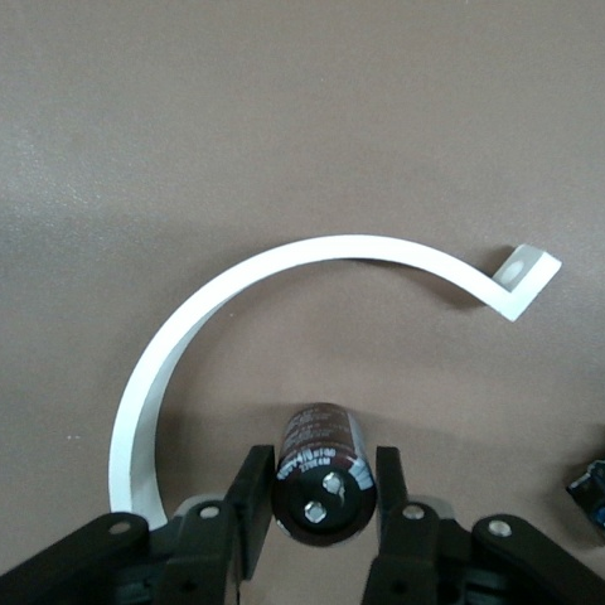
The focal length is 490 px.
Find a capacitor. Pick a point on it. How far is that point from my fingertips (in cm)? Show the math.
Where the fingertips would meet: at (323, 492), depth ≈ 16.4 cm
Capacitor: at (320, 468), depth ≈ 13.7 cm
Ahead = object depth - fingertip depth = 13.7 - 16.4 = -2.7 cm
Right of the fingertips ≈ 0.1 cm
Down from the fingertips ≈ -1.7 cm
Straight-line distance = sqrt(ahead^2 + right^2 + down^2) = sqrt((-2.7)^2 + 0.1^2 + (-1.7)^2) = 3.2 cm
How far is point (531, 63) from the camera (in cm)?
17.4
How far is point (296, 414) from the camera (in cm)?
17.6
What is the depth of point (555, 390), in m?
0.187
